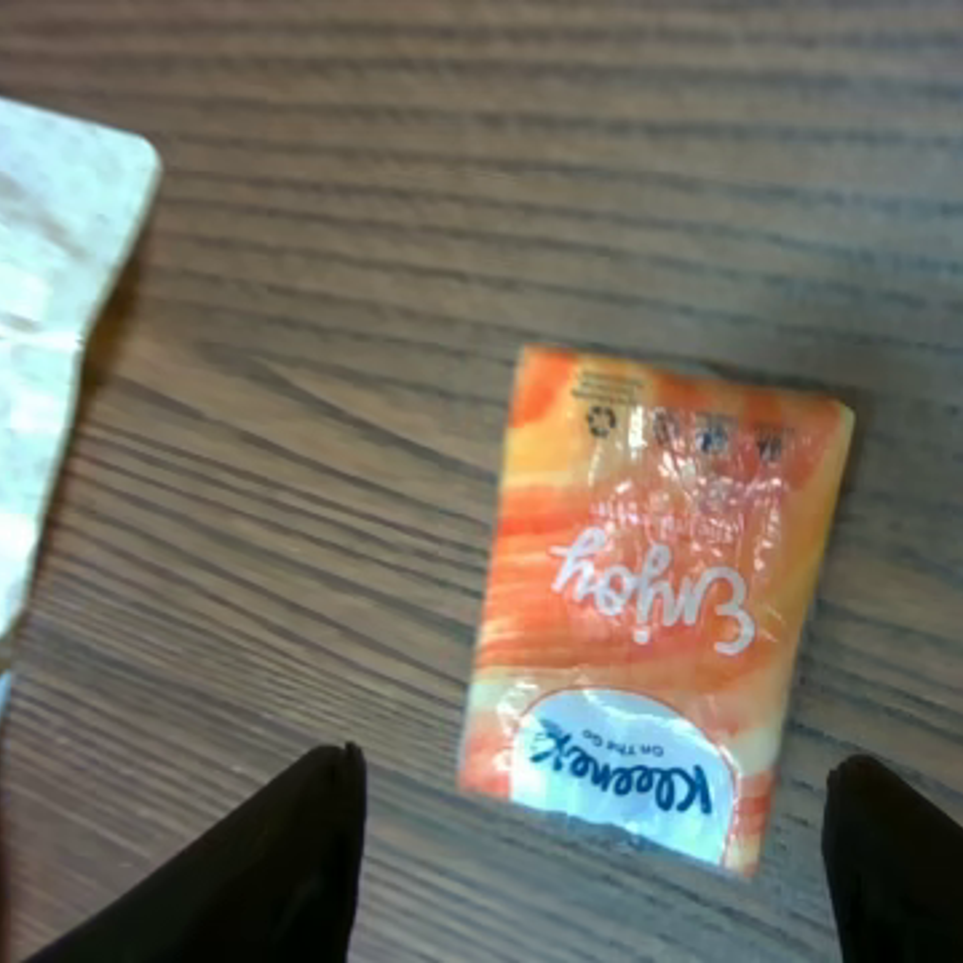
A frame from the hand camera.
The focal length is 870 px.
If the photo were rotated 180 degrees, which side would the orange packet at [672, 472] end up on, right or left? left
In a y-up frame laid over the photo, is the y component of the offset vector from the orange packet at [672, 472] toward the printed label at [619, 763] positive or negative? negative
